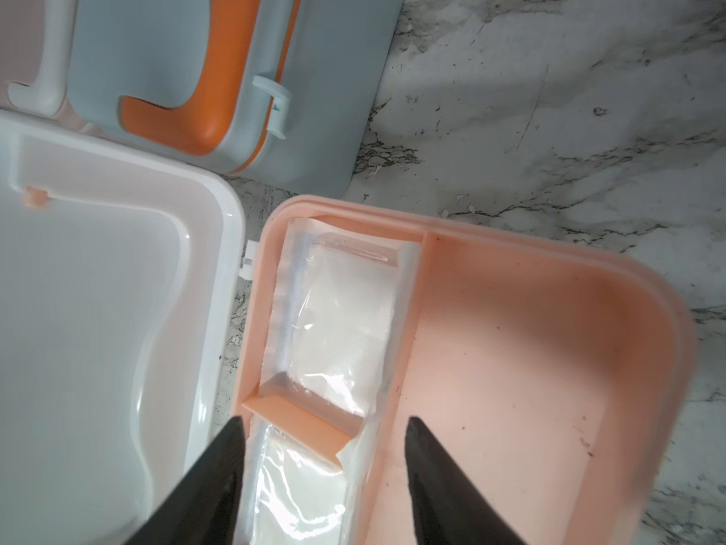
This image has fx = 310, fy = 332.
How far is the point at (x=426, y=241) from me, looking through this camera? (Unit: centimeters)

13.6

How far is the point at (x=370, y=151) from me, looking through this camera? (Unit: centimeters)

26.9

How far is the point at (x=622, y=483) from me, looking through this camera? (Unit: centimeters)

11.0

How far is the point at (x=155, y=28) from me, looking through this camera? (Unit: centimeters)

14.2

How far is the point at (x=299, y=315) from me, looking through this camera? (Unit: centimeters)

16.1

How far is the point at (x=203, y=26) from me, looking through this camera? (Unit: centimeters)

13.0

